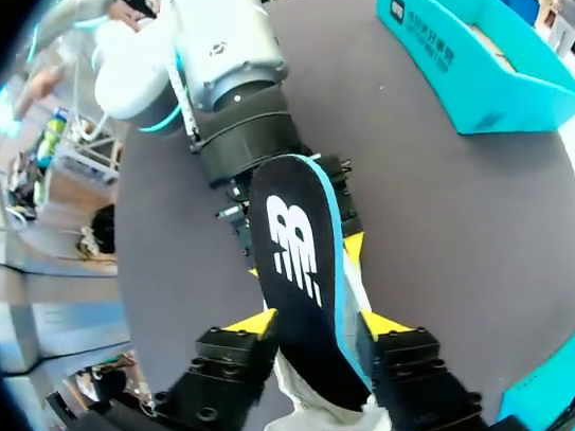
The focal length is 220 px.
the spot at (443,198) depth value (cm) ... 22.6
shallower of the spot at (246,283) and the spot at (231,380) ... spot at (231,380)
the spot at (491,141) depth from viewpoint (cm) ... 21.7
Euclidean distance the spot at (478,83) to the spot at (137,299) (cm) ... 60.7
